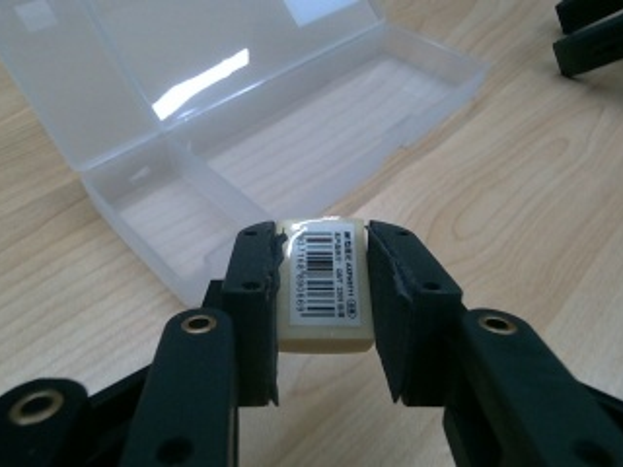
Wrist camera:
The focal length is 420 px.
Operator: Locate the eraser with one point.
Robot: 326,287
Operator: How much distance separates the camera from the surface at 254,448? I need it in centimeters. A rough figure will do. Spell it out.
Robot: thirteen centimetres
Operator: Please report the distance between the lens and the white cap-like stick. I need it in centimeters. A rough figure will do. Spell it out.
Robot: no white cap-like stick in this image
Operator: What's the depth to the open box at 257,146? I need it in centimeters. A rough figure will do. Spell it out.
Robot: twenty-one centimetres
